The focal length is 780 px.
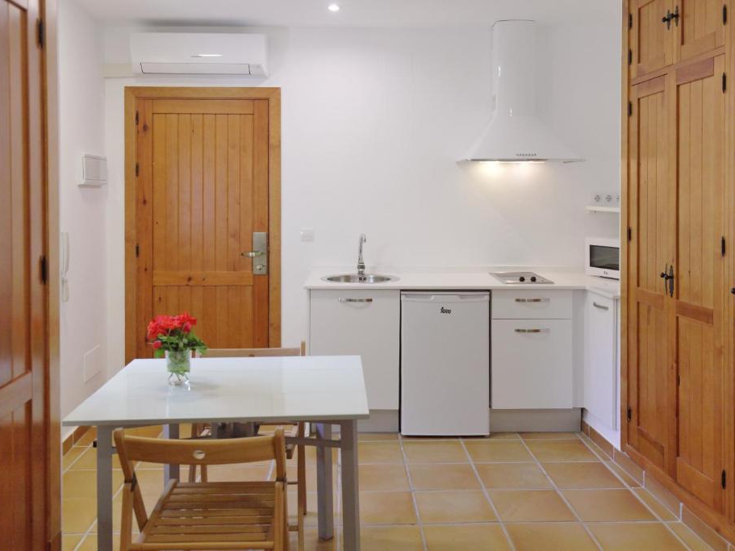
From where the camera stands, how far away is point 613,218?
5260 mm

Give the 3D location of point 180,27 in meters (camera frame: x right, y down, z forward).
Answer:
(-1.22, -1.62, 5.08)

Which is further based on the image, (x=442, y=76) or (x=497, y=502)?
(x=442, y=76)

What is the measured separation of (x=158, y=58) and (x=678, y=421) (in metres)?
3.68

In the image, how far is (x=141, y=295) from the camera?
5.18m

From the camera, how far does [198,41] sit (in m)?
4.93

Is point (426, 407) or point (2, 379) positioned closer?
point (2, 379)

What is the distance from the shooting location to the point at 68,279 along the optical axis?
438cm

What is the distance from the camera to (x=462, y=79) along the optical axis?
515cm

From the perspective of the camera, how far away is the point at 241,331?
17.2ft

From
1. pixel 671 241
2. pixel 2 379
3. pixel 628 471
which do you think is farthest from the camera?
pixel 628 471

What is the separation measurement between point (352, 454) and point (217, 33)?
11.2ft

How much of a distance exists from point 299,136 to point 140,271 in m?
1.39

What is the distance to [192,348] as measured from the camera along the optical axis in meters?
2.71

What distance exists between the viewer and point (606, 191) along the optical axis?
517 cm

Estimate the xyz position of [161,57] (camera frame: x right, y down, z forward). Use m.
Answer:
(-1.30, -1.38, 4.92)

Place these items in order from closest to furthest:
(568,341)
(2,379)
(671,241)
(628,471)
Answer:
(2,379)
(671,241)
(628,471)
(568,341)

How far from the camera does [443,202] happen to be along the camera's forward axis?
17.1 feet

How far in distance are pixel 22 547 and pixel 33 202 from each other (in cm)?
105

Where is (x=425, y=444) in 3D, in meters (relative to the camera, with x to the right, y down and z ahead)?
(0.34, 0.98, 4.52)

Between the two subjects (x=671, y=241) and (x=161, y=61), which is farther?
(x=161, y=61)

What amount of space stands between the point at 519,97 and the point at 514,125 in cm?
20

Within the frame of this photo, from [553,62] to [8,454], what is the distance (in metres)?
4.12
